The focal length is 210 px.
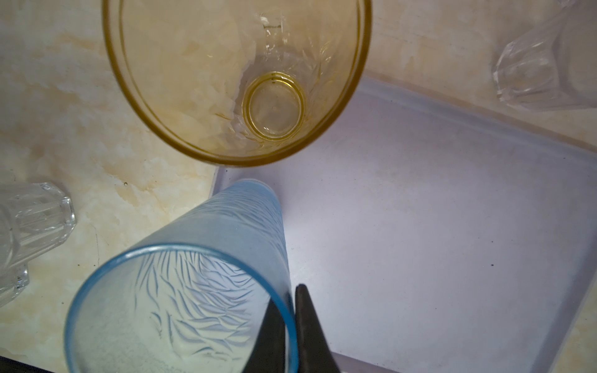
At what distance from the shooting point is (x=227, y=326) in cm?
11.2

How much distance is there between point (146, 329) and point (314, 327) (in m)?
0.081

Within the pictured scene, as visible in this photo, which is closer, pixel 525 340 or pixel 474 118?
pixel 474 118

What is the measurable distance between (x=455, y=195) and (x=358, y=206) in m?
0.095

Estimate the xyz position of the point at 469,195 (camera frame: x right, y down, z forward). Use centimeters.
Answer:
(17.7, 1.7, 20.5)

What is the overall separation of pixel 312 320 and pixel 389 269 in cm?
17.8

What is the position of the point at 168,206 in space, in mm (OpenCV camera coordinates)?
(-126, 28, 218)

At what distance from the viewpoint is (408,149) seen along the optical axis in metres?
0.202

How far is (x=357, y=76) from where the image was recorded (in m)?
0.066

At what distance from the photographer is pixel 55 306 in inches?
9.20

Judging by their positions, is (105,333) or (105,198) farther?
(105,198)

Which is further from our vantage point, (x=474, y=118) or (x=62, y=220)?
(x=62, y=220)

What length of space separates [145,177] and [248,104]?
0.418ft

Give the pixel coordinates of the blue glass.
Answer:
[226,232]

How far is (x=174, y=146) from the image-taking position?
7.0 centimetres

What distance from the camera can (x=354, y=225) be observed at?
0.693 feet

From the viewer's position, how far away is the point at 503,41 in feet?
0.632

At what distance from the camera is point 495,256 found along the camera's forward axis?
21.1 cm
